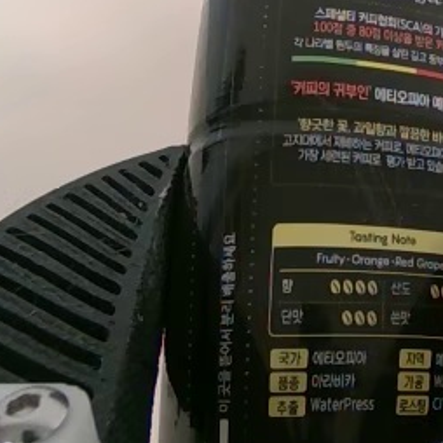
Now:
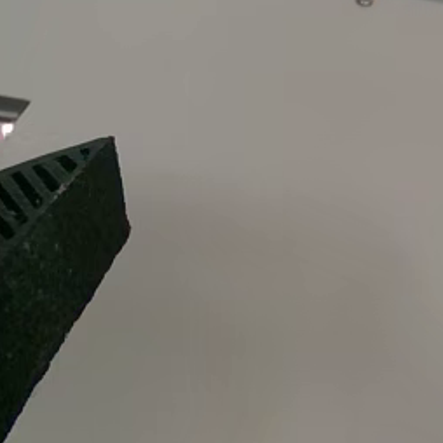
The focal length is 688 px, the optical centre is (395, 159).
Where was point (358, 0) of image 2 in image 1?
out of view
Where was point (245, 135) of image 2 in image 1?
hidden
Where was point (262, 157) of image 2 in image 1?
hidden
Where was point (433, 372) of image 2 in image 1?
out of view
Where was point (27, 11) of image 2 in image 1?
out of view
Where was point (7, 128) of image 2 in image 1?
out of view
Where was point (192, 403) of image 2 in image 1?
out of view
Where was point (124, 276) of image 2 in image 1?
out of view
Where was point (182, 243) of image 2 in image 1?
out of view
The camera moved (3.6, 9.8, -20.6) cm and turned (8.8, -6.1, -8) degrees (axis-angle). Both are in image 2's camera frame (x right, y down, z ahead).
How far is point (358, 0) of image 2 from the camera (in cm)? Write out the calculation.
Same point in image 1: out of view, so can't triangulate
Depth by eye ≈ 56.3 cm
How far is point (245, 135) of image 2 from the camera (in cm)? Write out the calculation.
Same point in image 1: hidden, so can't triangulate
Depth by eye ≈ 44.4 cm
